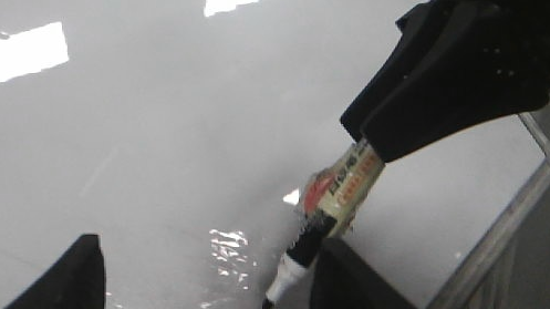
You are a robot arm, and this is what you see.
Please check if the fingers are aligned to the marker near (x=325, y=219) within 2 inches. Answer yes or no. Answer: No
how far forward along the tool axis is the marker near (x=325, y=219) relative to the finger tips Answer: Roughly 12.8 centimeters
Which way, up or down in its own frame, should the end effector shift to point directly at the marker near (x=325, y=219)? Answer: Down
